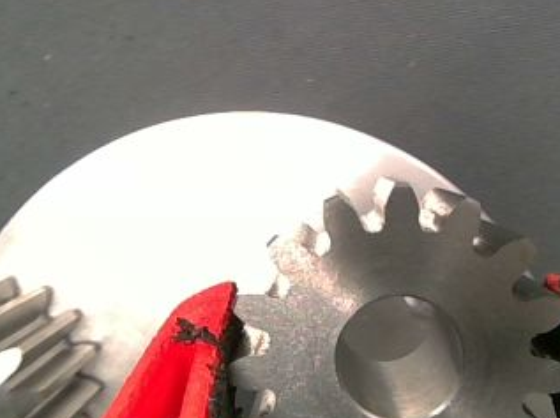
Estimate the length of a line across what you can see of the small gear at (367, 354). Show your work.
True size ≈ 3.6 cm
Endpoints: (243, 352), (546, 358)
Apparent size = √((546 − 243)² + (358 − 352)²) = 303 px
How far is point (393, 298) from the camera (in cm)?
9.6
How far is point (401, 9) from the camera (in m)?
0.149
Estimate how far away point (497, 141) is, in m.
0.149
